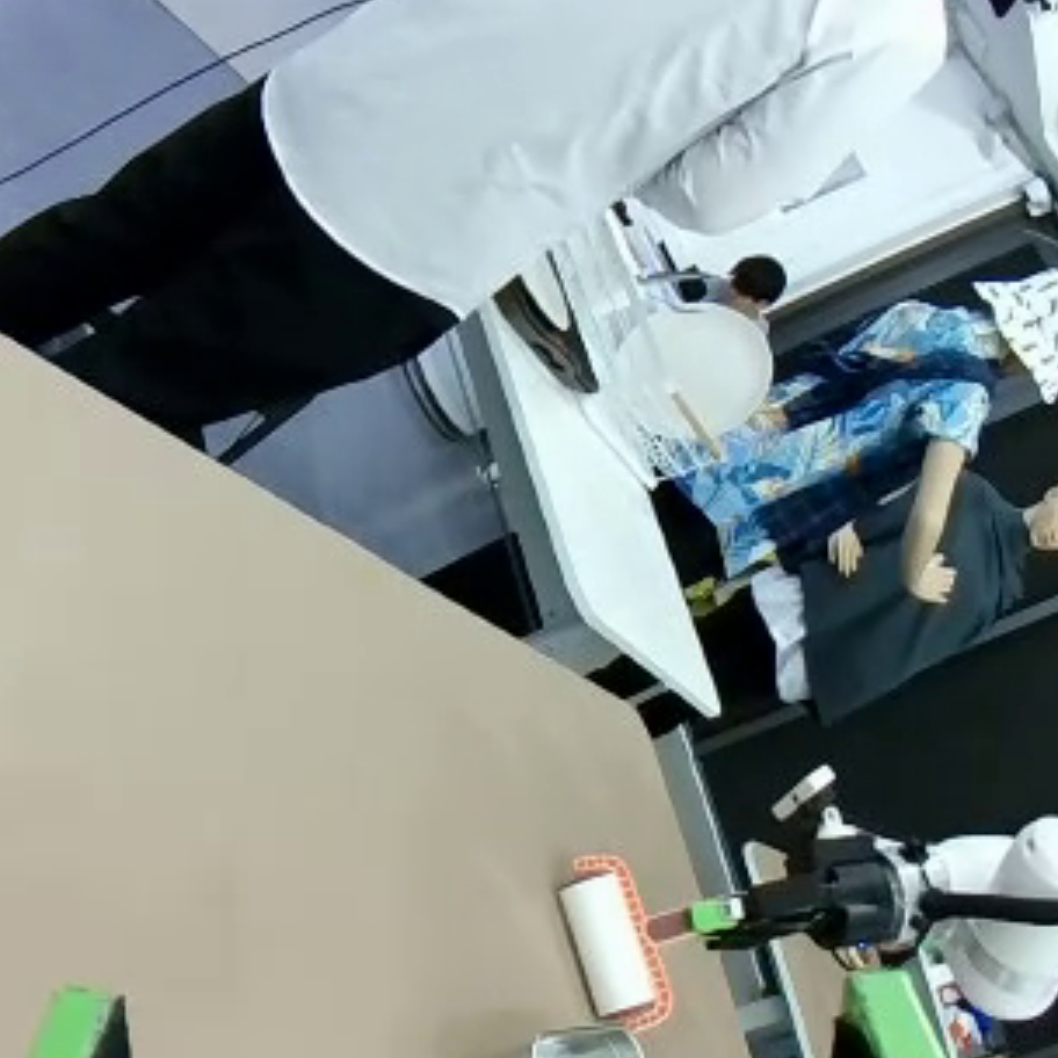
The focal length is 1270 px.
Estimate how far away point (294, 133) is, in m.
1.108
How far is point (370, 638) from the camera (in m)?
0.815
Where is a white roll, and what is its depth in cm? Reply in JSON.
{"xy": [621, 983], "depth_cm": 90.9}
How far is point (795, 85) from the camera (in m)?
1.029
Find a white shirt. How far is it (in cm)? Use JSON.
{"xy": [697, 36], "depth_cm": 100.0}
